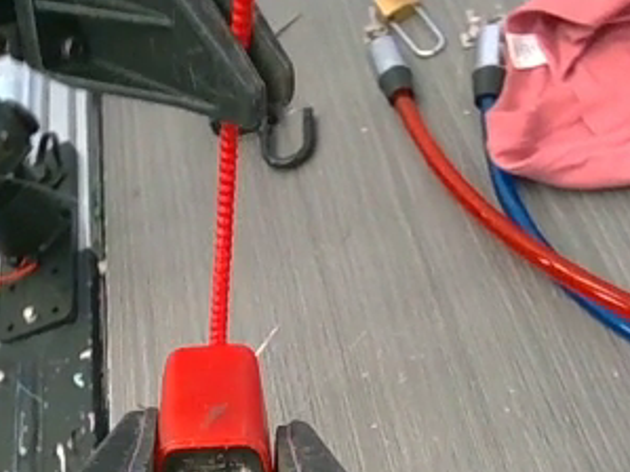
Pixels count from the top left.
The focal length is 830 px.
what's the real distance the spot at pixel (300, 380) to the spot at pixel (338, 127)
Answer in centimetres. No need to be exact. Number only. 21
How far back from the lens is the spot at pixel (298, 133) (centimetres)? No need to be exact. Number only. 64
How far off is the spot at pixel (298, 133) from the spot at pixel (85, 437) (centimetres)? No need to be exact. Number only. 27
Tell me which of the spot at pixel (1, 470) and the spot at pixel (578, 414) is more distant from the lens. spot at pixel (1, 470)
Distance of the spot at pixel (300, 380) from the lens (centimetres)? No need to be exact. Number only. 51
How much further away from here is the spot at pixel (338, 127) than the spot at pixel (355, 306) (centimetres)? No need to be exact. Number only. 11
Could you work out the distance between the spot at pixel (355, 306) and the spot at pixel (578, 414) (centimetres)? No need to be exact. Number only. 15
